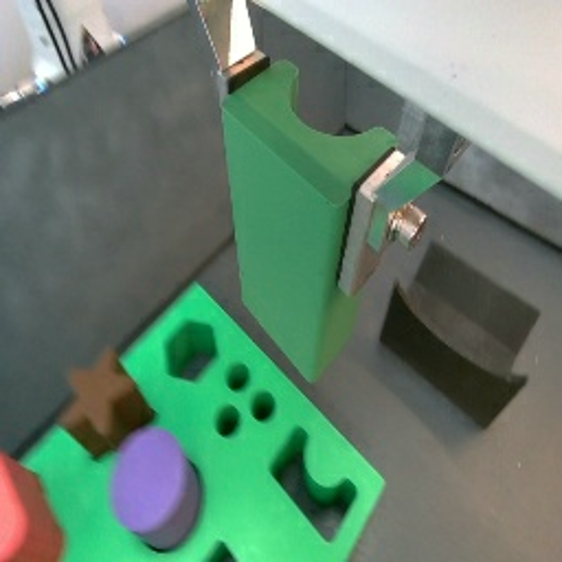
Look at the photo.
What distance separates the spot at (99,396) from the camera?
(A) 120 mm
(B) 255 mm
B

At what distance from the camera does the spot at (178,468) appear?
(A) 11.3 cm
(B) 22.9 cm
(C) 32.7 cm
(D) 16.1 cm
B

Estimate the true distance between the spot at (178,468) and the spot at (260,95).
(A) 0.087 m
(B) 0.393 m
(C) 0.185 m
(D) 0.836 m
C

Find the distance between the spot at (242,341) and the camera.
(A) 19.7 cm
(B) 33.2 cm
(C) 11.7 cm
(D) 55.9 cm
B

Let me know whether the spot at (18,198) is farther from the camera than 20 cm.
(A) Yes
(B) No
A

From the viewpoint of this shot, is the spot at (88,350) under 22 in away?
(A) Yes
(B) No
A

